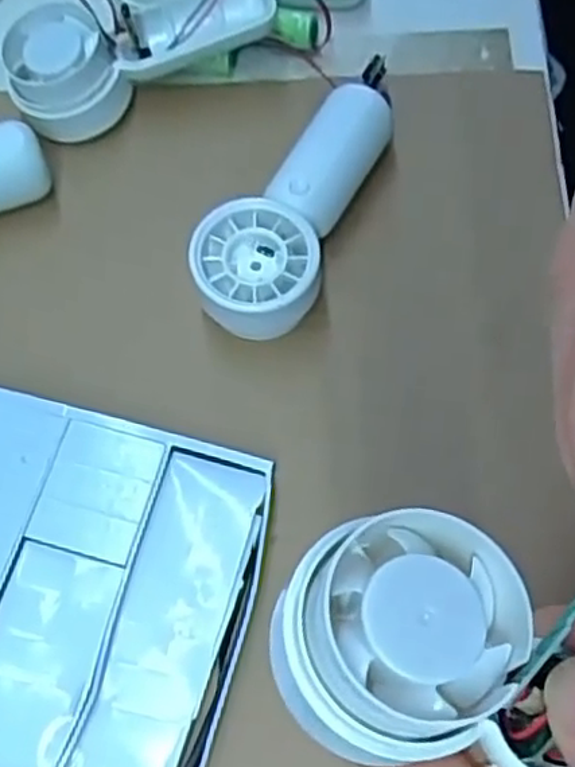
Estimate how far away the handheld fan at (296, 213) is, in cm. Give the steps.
Edge pixels: (392, 113), (202, 305)
True span ≈ 10.5 cm
Span in pixels = √((392 - 202)² + (305 - 113)²) = 270 px
Focal length ≈ 840 px
Depth = focal length · true span / span in pixels = 840 · 10.5 / 270 = 32.7 cm
